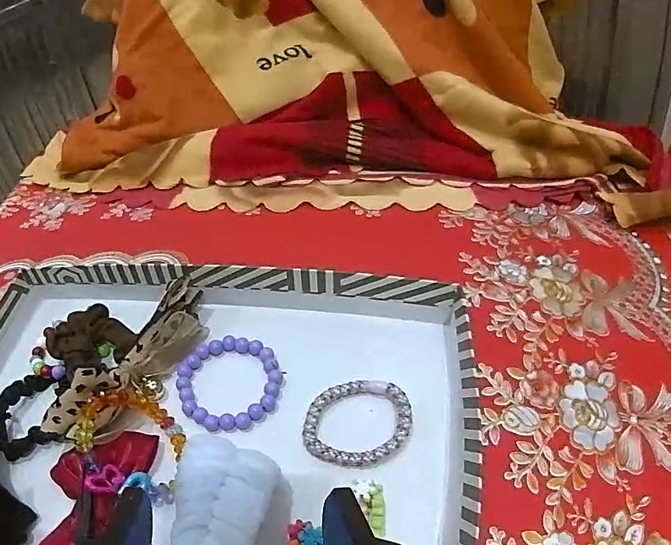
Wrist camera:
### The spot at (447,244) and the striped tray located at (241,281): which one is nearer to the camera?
the striped tray located at (241,281)

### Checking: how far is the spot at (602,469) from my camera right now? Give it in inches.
9.6 inches

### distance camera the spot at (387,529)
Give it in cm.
21.9 centimetres

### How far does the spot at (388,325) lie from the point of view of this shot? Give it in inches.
12.5 inches

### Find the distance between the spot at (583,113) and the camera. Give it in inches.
26.9 inches

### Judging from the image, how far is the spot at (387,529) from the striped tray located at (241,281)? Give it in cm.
18.2 centimetres

